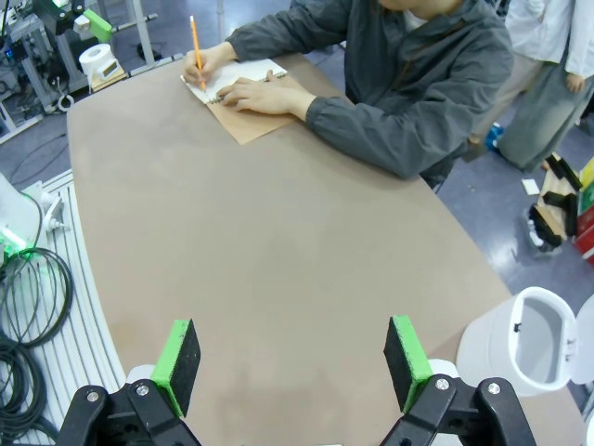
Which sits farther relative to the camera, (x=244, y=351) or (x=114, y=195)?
(x=114, y=195)

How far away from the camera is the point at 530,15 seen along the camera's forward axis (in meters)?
0.973

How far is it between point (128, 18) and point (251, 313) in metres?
3.434

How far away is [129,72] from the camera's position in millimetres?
2057

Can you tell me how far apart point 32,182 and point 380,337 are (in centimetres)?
212.4

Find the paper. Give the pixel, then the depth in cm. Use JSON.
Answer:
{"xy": [255, 72], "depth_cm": 71.8}

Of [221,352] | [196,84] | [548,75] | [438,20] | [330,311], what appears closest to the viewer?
[221,352]

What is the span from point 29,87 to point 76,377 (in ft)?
8.742

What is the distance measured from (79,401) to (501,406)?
0.389 ft

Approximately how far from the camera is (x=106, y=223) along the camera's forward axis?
50.9 cm

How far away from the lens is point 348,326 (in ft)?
1.516

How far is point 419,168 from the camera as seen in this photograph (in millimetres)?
558

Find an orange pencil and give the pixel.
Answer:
(195, 42)

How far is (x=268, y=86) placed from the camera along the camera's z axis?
24.93 inches

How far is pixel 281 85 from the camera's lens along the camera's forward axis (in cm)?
68.6

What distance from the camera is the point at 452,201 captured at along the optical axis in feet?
5.672

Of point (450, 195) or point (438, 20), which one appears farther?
point (450, 195)

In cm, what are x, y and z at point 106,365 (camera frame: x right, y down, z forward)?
(-35.7, 24.8, 52.3)

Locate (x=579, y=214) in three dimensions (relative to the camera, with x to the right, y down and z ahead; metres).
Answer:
(1.833, -0.118, 1.640)
